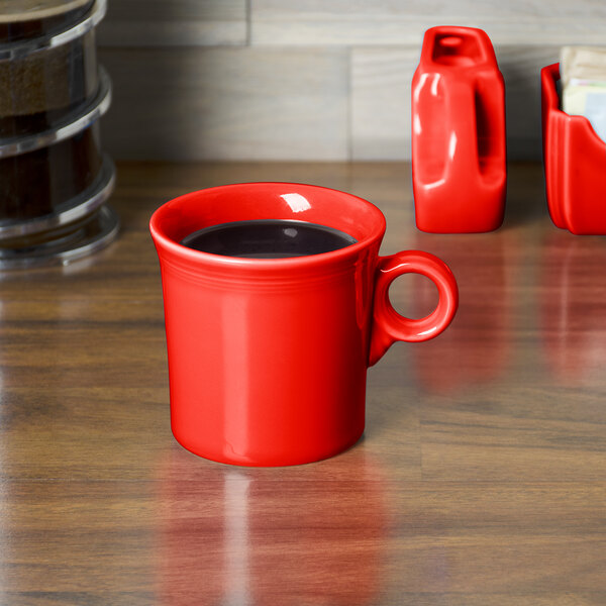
**Next, the distance between the red mug at [280, 325] and the black coffee in mug at [268, 239]. Reply in plain English.**
I'd say 4.5cm.

**What's the camera's distance to the black coffee in mug at [268, 239]? Reply in plain English.**
The depth is 57.1cm.

**What's the distance to the red mug at [280, 325] from the camera position? Reply in plain English.**
54.0cm, roughly.

